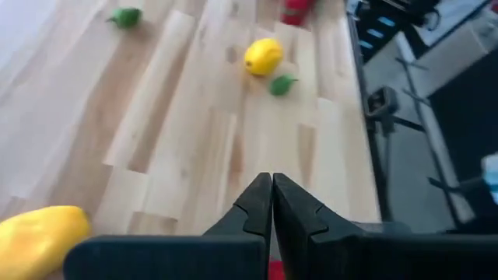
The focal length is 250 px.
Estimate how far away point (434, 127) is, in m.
1.895
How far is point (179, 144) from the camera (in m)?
0.299
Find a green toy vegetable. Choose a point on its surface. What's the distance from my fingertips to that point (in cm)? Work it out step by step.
Where the fingertips would meet: at (273, 186), depth ~ 11.0 cm
Green toy vegetable: at (127, 15), depth ~ 34.0 cm
Ahead = object depth - fingertip depth = 34.0 - 11.0 = 23.0 cm
Right of the fingertips ~ -17.8 cm
Down from the fingertips ~ -19.1 cm
Distance = sqrt(ahead**2 + right**2 + down**2) = sqrt(23.0**2 + (-17.8)**2 + (-19.1)**2) = 34.8 cm
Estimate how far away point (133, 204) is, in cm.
25.1
